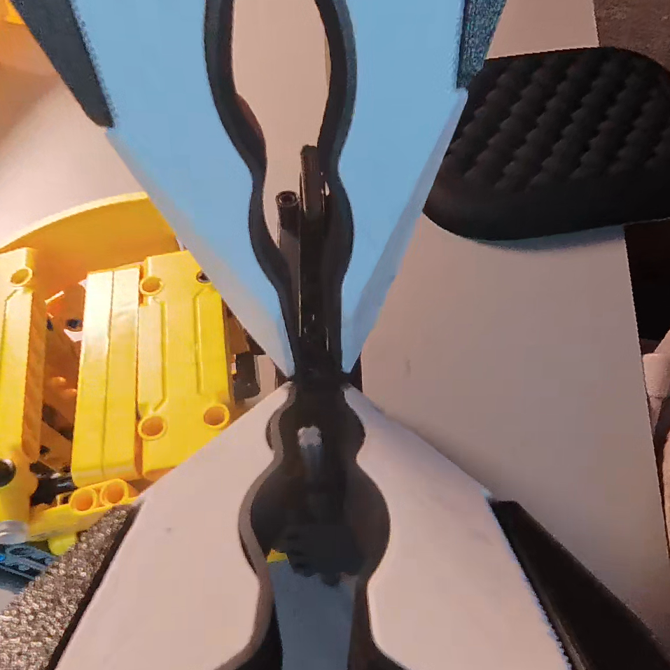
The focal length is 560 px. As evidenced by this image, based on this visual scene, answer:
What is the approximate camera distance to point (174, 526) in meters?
0.087

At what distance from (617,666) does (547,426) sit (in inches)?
8.02

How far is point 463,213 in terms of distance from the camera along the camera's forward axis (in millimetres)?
317

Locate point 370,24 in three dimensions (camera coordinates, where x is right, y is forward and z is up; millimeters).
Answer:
(5, 104, 47)

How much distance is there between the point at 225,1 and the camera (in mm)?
105

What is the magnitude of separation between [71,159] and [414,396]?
240 mm

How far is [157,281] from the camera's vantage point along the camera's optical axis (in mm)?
173

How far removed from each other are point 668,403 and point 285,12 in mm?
353

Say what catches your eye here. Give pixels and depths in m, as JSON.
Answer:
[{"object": "black padded armrest", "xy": [580, 143], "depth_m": 0.341}, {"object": "grey table", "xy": [493, 368], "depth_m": 0.275}, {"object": "yellow block model", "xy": [92, 383], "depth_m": 0.151}]

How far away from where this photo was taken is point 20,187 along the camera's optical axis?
0.334m

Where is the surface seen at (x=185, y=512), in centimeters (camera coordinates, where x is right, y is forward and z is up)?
(-2.5, 9.0, -3.1)

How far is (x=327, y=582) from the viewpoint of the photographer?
0.207 m

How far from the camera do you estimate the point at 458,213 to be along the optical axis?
1.045 feet

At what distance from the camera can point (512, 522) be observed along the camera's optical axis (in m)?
0.089
